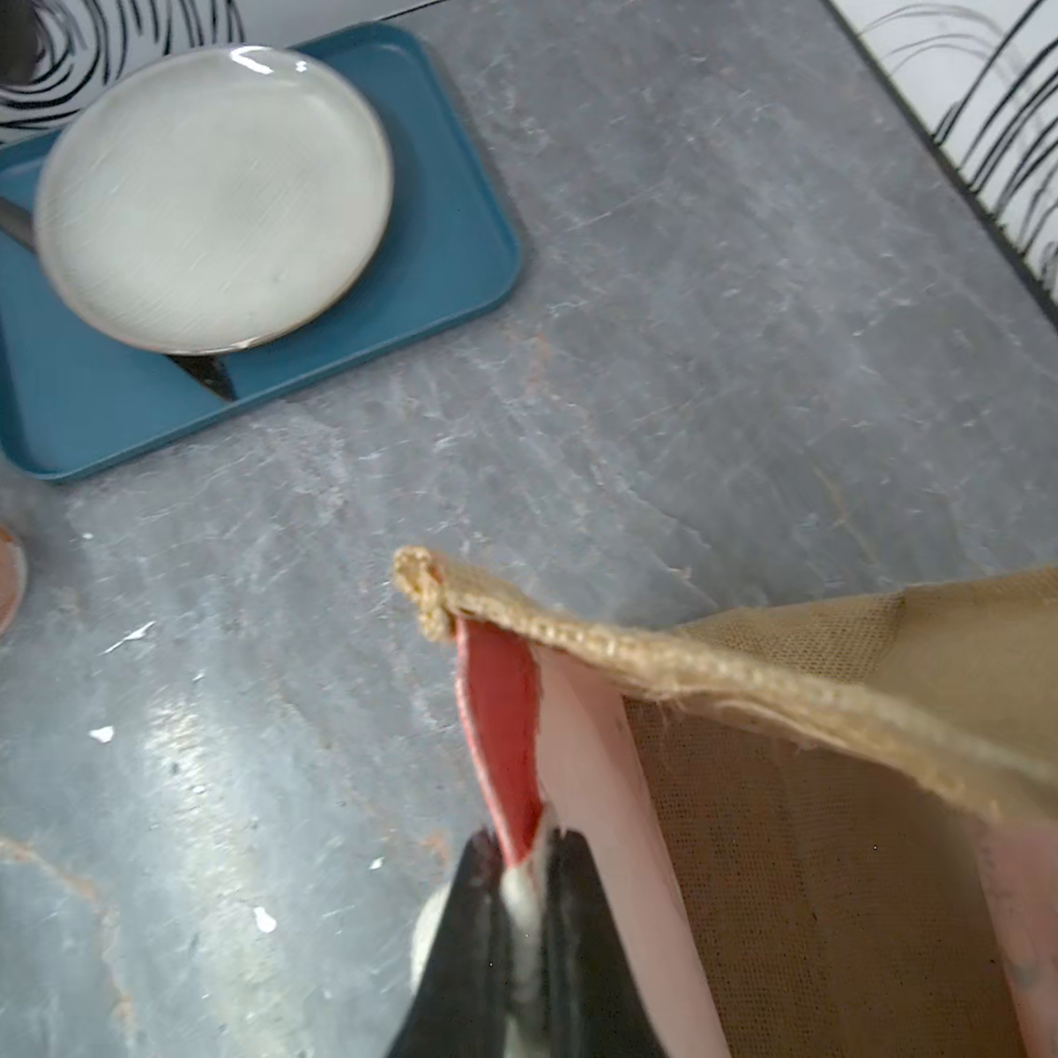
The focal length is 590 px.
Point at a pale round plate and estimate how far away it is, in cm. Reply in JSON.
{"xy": [216, 185], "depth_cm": 36.1}
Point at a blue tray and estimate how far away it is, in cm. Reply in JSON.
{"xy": [93, 402], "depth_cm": 33.4}
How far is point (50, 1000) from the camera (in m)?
0.26
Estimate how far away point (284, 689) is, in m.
0.30
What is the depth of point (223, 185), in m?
0.36
